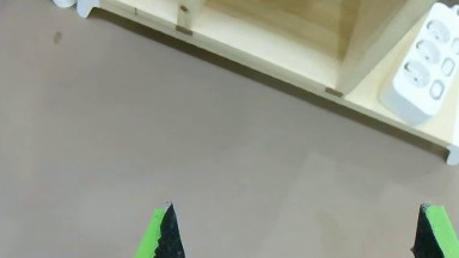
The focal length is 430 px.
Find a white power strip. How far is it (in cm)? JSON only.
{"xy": [414, 91], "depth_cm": 50.1}
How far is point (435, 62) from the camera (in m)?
0.53
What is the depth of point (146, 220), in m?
0.46
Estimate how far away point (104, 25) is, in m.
0.53
